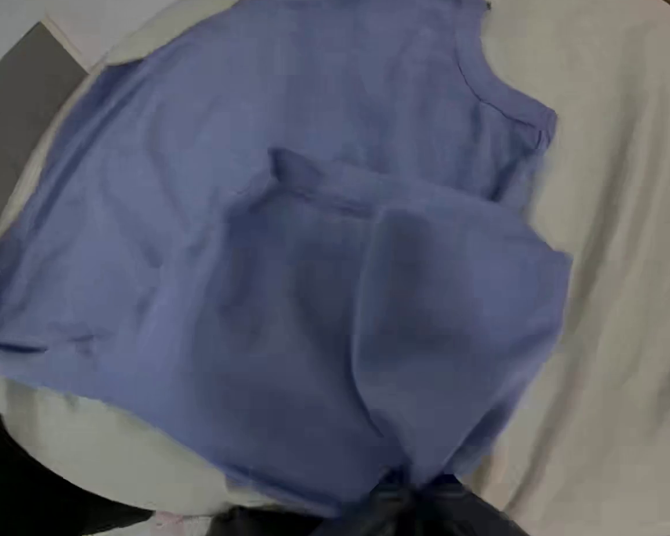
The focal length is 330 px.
the spot at (370, 97) distance from viewpoint: 0.17 m
the spot at (627, 82) observed depth: 0.14 m
the spot at (170, 176) vs the spot at (354, 191) farther: The spot at (170, 176)
the spot at (235, 90) ↔ the spot at (627, 82) distance: 0.25 m
the spot at (626, 108) z distance from camera: 0.13 m
the spot at (170, 176) → the spot at (370, 97) length: 0.12 m
